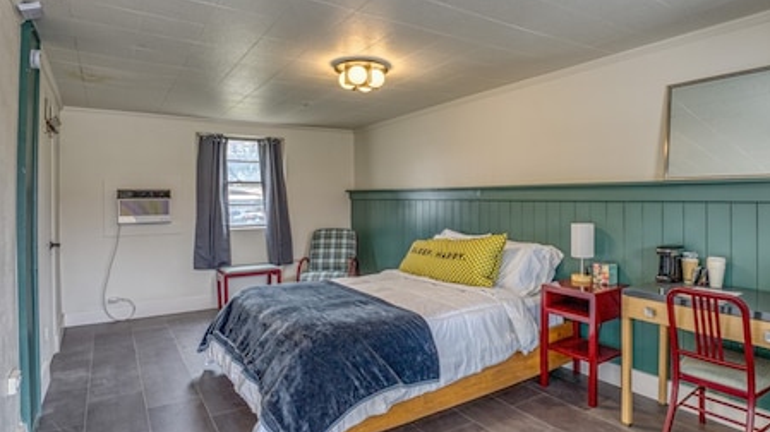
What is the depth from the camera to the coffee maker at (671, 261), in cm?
297.7
